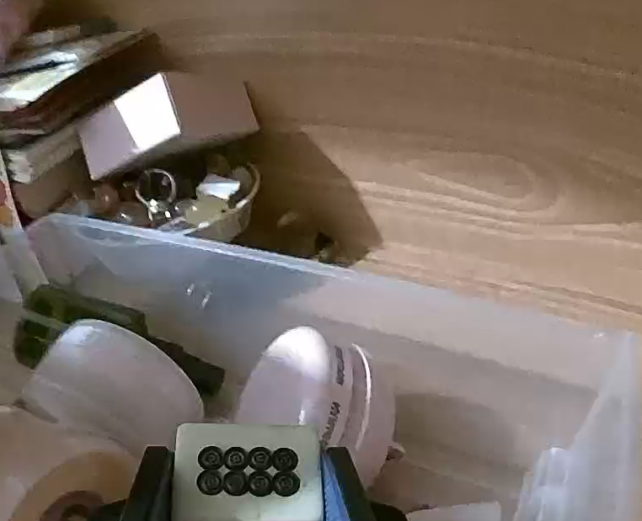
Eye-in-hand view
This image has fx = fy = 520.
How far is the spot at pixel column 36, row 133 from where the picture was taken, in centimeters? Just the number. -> 23.6
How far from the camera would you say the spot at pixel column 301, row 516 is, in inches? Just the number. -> 4.0
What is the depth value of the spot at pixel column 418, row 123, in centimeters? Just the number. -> 26.8
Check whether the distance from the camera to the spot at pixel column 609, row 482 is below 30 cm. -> Yes.
